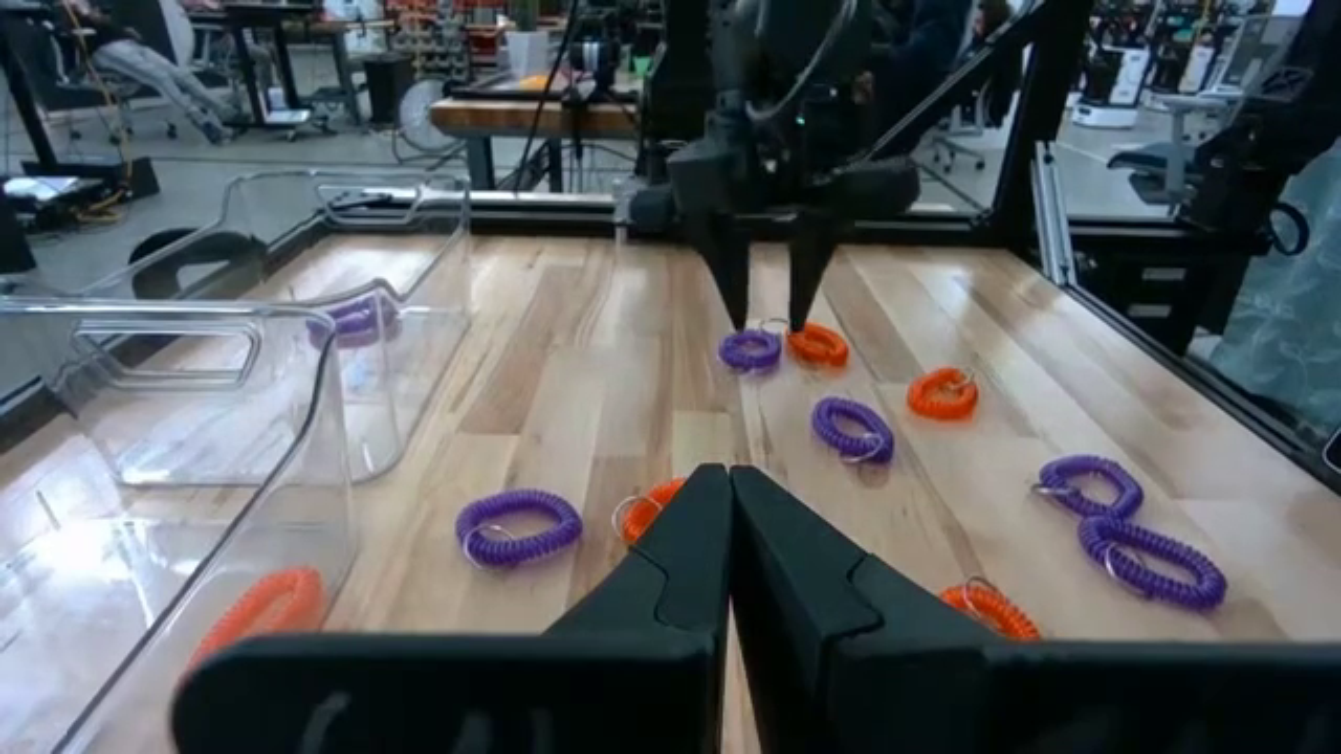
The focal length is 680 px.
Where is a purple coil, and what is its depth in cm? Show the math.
Location: (499, 553)
Edges: (461, 541), (574, 511)
Size in the image = sqrt((574 - 461)^2 + (541 - 511)^2) = 117 px
Actual size ≈ 5.2 cm
Distance = focal length * actual size / size in the image = 680 * 5.2 / 117 = 30.2 cm
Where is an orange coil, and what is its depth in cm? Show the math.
Location: (943, 390)
Edges: (908, 393), (977, 393)
Size in the image = 977 - 908 = 69 px
Actual size ≈ 4.3 cm
Distance = focal length * actual size / size in the image = 680 * 4.3 / 69 = 42.4 cm
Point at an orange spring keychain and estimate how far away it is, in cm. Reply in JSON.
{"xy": [985, 595], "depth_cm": 27.5}
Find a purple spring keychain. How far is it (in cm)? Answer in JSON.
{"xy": [1111, 535], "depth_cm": 31.8}
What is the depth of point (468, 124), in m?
1.180
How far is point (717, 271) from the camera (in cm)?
46.3
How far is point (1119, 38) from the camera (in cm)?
323.9
